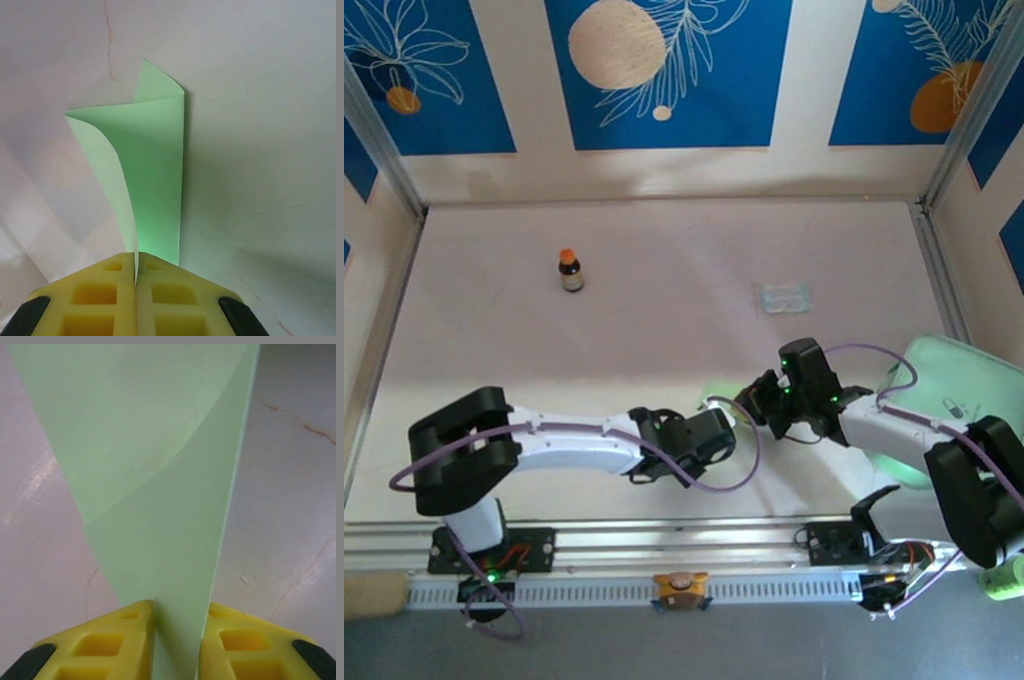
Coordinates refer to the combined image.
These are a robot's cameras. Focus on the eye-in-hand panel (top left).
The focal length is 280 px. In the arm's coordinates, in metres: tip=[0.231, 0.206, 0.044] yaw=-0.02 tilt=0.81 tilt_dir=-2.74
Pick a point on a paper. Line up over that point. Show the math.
Paper: pixel (153, 161)
Where the gripper would land: (193, 208)
Offset right in the image: about -0.015 m
Offset up in the image: about 0.022 m
Image right, in the arm's axes = (cos(yaw), sin(yaw)) = (cos(-0.02), sin(-0.02)) = (1.000, -0.020)
Image up, in the arm's axes = (-sin(yaw), cos(yaw)) = (0.020, 1.000)
Move = offset right * image right + offset up * image up = -0.015 * (1.000, -0.020) + 0.022 * (0.020, 1.000) = (-0.015, 0.022) m
Target = tip + move = (0.231, 0.206) + (-0.015, 0.022) = (0.216, 0.228) m
Distance to move = sqrt((-0.015)^2 + 0.022^2) = 0.027 m
Already lined up (within 0.02 m)? 0.027 >= 0.02, so no
